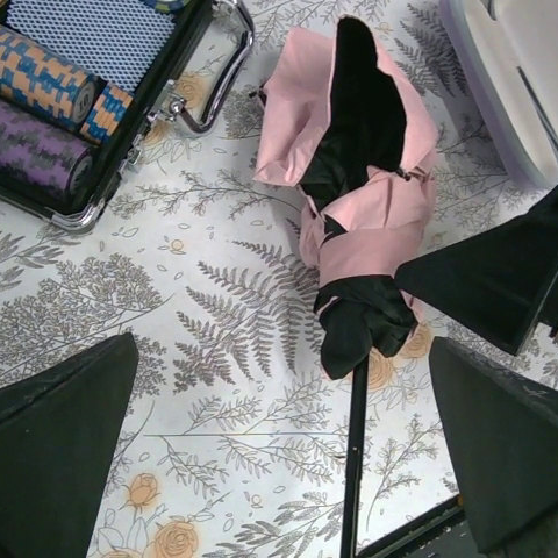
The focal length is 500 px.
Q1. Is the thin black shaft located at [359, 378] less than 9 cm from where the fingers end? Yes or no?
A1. No.

